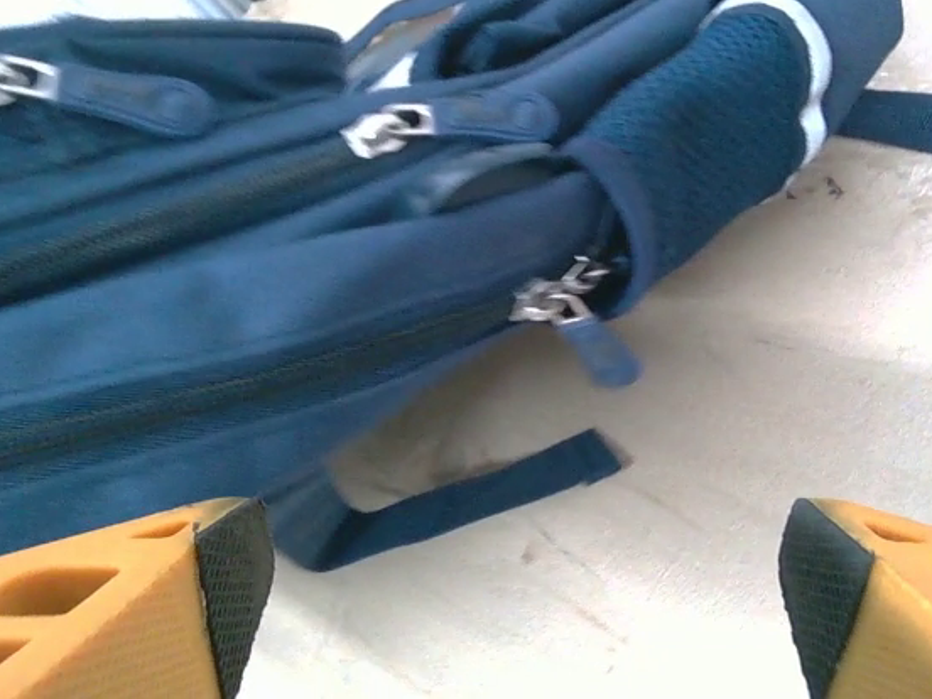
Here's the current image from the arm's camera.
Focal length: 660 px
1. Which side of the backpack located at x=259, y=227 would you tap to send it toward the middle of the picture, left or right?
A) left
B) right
A) left
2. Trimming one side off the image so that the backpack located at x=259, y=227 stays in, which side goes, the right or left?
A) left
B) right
B) right
